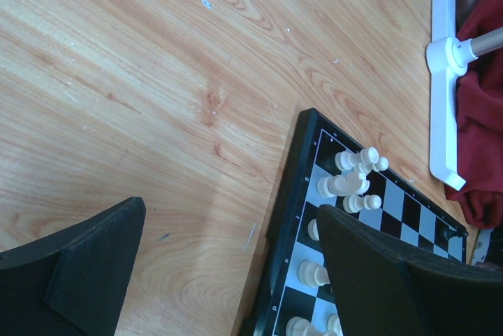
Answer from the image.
Operator: teleop check: sideways distance from claw to the red garment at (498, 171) in centimetres? Count left as positive.
Robot: -32.0
Operator: Project the fingertip-to-board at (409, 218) vector onto the approach axis: how long is it in centimetres?
Robot: 7.8
Operator: Lateral shift needed to align the end effector with the board in centimetres? Count left as positive.
Robot: -17.9
Operator: Tell me whether the jaws would still fall short of the red garment once pushed 10 centimetres along their axis.
Robot: Yes
